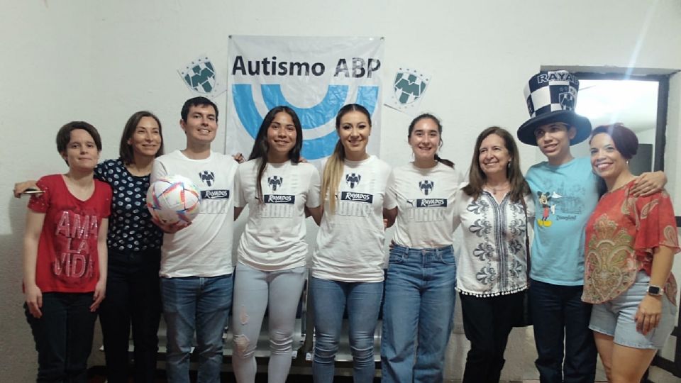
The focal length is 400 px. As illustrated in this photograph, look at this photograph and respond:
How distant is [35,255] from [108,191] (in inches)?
16.3

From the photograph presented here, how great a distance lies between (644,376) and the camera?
284 cm

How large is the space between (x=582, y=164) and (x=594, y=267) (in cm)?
51

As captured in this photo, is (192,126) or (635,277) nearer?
(635,277)

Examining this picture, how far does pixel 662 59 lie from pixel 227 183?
309cm

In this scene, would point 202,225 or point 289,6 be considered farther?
point 289,6

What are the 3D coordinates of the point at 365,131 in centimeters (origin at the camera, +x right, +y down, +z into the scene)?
(13, -30, 202)

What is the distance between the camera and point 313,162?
2871 mm

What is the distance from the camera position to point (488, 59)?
2.86 m

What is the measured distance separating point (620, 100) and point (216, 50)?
10.1ft

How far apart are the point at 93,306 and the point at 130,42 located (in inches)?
75.8

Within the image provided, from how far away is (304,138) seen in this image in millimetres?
2871

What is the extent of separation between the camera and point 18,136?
226cm

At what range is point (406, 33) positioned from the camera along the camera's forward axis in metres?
2.86

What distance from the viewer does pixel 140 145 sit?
6.68 ft

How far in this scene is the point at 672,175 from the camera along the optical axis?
286cm

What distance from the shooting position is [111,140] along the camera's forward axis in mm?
2914

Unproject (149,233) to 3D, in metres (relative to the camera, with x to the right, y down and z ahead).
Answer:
(-0.96, 0.21, 2.02)

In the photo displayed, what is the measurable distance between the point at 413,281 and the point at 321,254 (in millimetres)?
480

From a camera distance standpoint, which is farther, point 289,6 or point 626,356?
point 289,6

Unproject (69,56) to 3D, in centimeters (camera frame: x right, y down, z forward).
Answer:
(-181, -90, 268)
